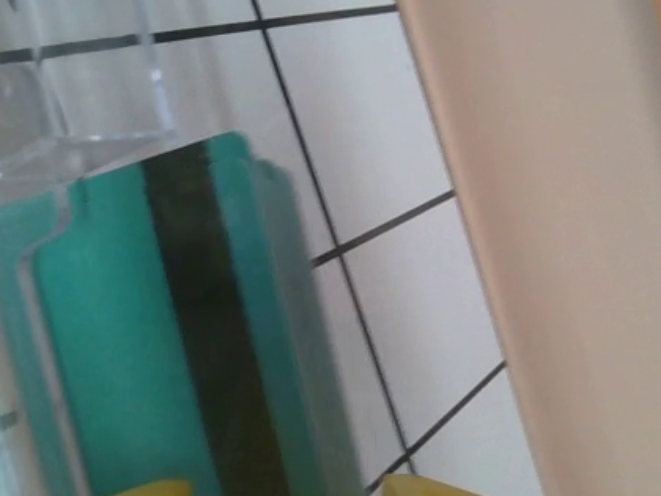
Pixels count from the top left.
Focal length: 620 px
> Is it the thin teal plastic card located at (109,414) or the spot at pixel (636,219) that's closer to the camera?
the thin teal plastic card located at (109,414)
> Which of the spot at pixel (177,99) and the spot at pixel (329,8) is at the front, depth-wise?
the spot at pixel (177,99)
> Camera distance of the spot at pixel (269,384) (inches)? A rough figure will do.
around 4 inches
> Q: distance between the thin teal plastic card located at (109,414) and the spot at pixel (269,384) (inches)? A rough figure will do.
around 1 inch
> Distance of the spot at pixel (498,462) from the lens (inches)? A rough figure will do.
around 13 inches
